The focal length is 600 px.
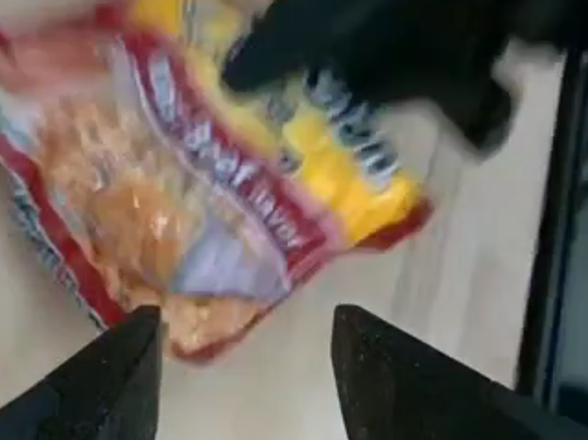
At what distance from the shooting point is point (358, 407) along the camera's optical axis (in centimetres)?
9.4

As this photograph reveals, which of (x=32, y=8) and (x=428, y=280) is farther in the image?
(x=428, y=280)

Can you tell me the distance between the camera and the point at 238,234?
17.7 centimetres

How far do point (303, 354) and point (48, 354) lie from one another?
10.5 centimetres

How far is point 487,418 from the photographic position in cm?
6.9

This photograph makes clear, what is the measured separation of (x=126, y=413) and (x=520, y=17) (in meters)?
0.18

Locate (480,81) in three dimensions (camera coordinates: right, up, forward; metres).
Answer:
(0.065, 0.049, 0.227)

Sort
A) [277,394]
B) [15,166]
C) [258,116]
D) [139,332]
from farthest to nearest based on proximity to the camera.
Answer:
[277,394] > [258,116] > [15,166] > [139,332]

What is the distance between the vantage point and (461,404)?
0.237 feet

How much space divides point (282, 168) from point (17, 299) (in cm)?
9.4

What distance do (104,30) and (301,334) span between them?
141mm

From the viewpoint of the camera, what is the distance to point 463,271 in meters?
0.33

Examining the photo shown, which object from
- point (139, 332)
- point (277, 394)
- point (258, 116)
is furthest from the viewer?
point (277, 394)

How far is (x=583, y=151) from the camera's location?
425 mm

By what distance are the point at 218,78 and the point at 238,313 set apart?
74mm

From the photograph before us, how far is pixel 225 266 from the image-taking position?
17.2 centimetres

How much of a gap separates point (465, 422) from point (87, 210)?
12.4 cm

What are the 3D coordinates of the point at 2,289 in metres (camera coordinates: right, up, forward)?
(-0.092, -0.022, 0.177)

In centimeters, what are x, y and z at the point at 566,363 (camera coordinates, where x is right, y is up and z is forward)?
(14.5, -7.8, 35.3)

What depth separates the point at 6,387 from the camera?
171 millimetres

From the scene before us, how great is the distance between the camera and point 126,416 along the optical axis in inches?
2.85

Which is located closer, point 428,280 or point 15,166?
point 15,166

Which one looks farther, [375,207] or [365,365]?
[375,207]
